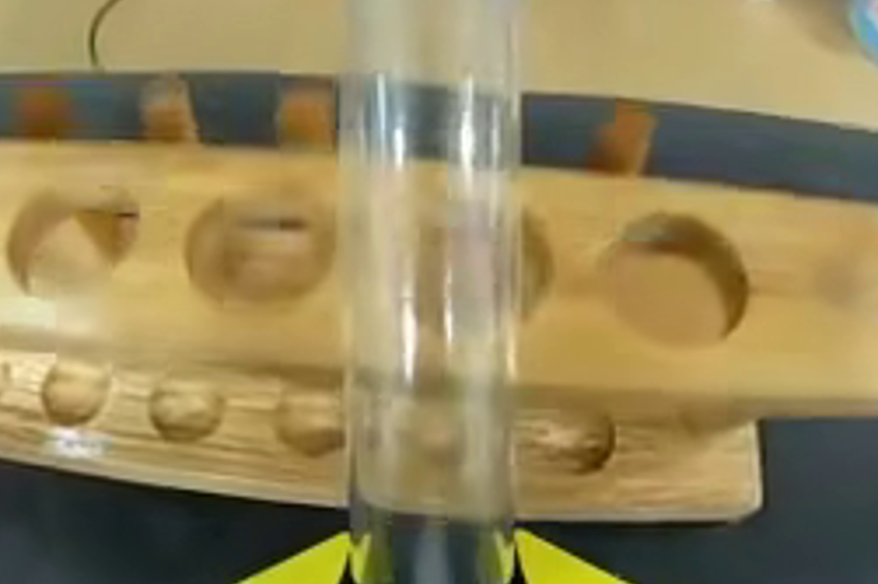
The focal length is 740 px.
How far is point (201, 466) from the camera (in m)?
0.16
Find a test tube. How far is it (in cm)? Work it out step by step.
Position in the image: (428, 96)
Edges: (348, 426), (512, 426)
Span in the image = 512 - 348 = 164 px
Real span: about 2.1 cm
Depth = focal length * real span / span in the image = 740 * 2.1 / 164 = 9.5 cm
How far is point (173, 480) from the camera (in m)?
0.16
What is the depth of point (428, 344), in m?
0.09
